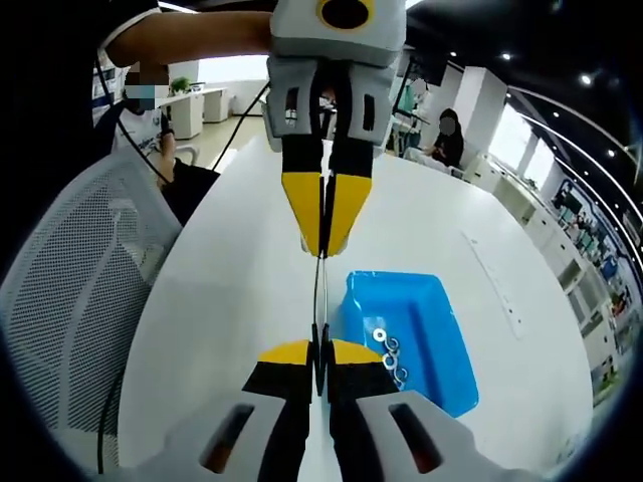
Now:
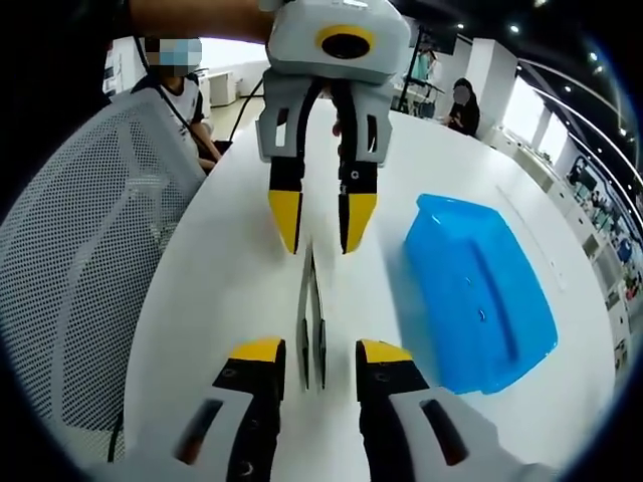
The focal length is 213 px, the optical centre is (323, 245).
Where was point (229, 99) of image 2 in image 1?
[221, 117]
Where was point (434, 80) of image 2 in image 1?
[421, 110]
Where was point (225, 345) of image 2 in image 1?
[191, 377]
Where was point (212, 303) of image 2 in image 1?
[182, 346]
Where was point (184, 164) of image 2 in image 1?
[162, 215]
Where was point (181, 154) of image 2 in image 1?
[159, 207]
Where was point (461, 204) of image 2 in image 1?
[394, 275]
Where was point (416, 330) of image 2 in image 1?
hidden
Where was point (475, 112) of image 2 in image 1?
[460, 143]
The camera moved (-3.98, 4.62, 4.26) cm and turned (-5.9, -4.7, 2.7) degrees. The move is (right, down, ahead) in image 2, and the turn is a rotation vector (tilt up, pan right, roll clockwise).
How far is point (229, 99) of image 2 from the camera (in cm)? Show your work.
In image 1: (221, 117)
Lens distortion: too large to triangulate
Estimated depth ≈ 299.4 cm
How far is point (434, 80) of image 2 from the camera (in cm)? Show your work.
In image 1: (421, 110)
Lens distortion: too large to triangulate
Estimated depth ≈ 160.9 cm
